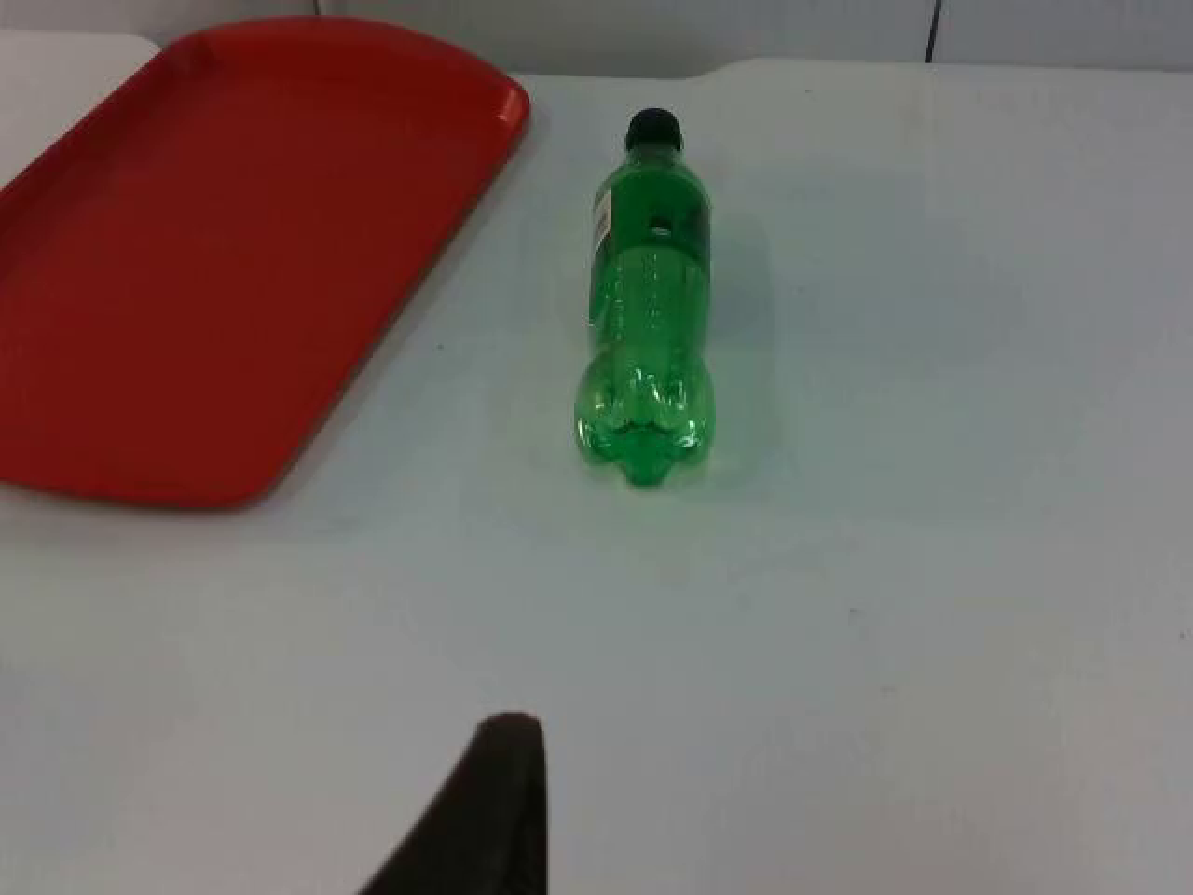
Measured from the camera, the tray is 25 inches away.
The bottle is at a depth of 19 inches.
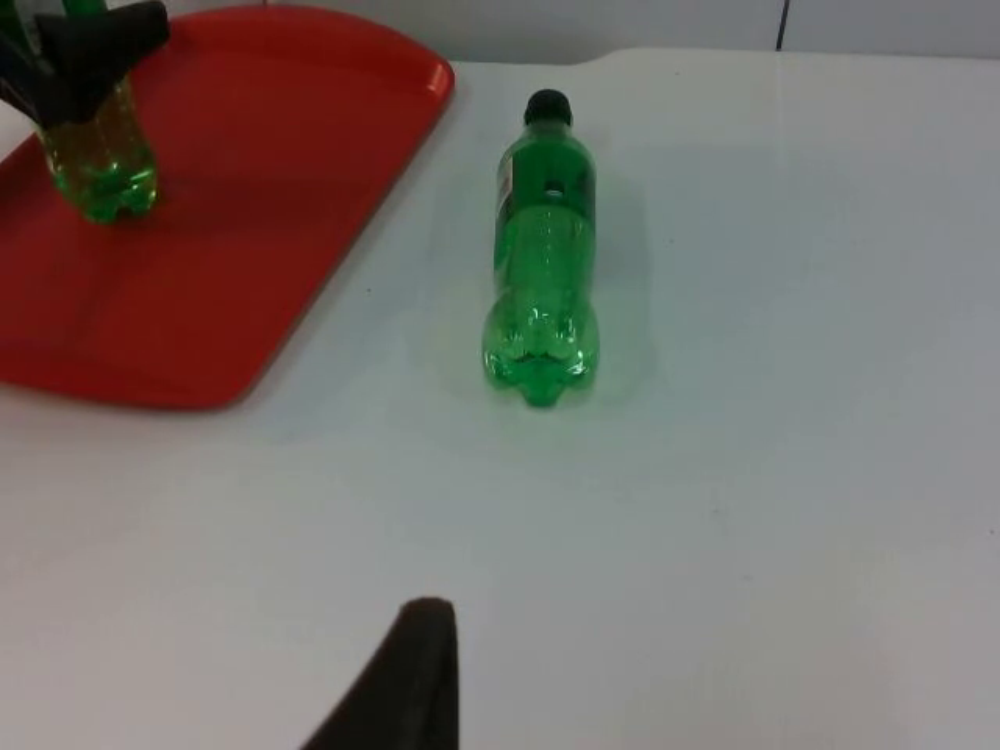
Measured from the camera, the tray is 27 inches away.
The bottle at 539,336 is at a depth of 19 inches.
